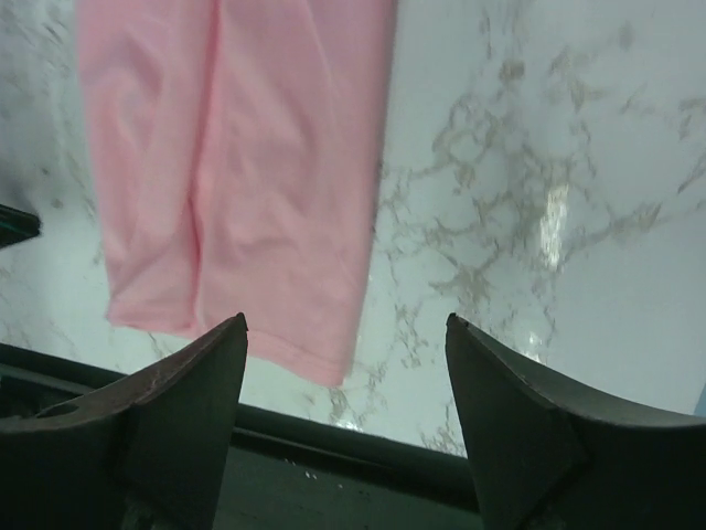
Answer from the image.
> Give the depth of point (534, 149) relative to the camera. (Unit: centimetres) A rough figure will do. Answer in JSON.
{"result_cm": 22}
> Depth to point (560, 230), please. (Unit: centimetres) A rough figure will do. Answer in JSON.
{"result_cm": 22}
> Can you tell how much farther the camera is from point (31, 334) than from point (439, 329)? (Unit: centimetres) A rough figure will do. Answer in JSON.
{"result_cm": 13}
